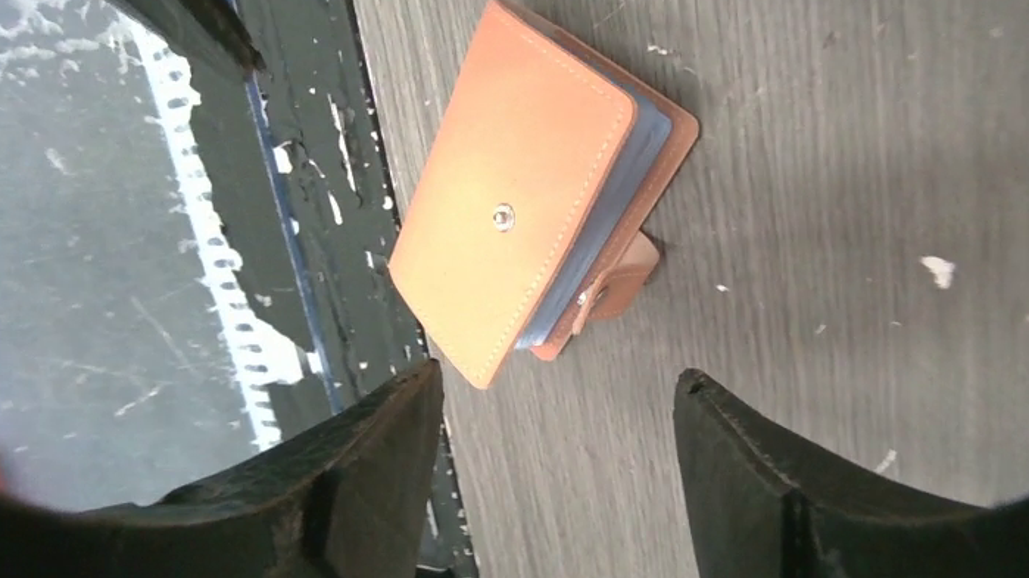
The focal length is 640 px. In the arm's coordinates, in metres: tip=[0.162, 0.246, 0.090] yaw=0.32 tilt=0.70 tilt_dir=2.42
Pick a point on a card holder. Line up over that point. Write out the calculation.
Card holder: at (526, 258)
Spot straight below the gripper: (651, 294)
Gap right in the image ≈ -0.028 m
Gap up in the image ≈ 0.019 m
Image right, in the arm's axes = (cos(yaw), sin(yaw)) = (cos(0.32), sin(0.32)) = (0.949, 0.315)
Image up, in the arm's axes = (-sin(yaw), cos(yaw)) = (-0.315, 0.949)
Move = gap right * image right + gap up * image up = -0.028 * (0.949, 0.315) + 0.019 * (-0.315, 0.949) = (-0.033, 0.009) m
Goal = tip + move = (0.162, 0.246) + (-0.033, 0.009) = (0.129, 0.255) m
Distance to move = sqrt((-0.033)^2 + 0.009^2) = 0.034 m
Lined up before moving (within 0.02 m)? 0.034 >= 0.02, so no
